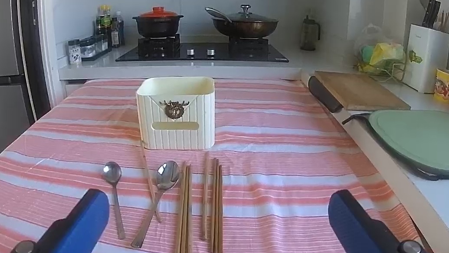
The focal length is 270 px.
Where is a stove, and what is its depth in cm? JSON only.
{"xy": [168, 48], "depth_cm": 124.2}
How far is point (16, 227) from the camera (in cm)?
31.1
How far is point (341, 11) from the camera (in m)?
1.07
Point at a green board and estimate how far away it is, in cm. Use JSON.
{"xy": [440, 143], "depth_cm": 43.0}
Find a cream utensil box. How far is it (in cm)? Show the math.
Location: (175, 107)
Edge pixels: (138, 113), (214, 113)
Size in pixels = 214 - 138 = 76 px
Physical size ≈ 15.6 cm
Depth = focal length · physical size / size in pixels = 270 · 15.6 / 76 = 55.4 cm
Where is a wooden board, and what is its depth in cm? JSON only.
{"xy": [355, 91], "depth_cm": 70.1}
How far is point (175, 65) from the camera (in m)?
1.02
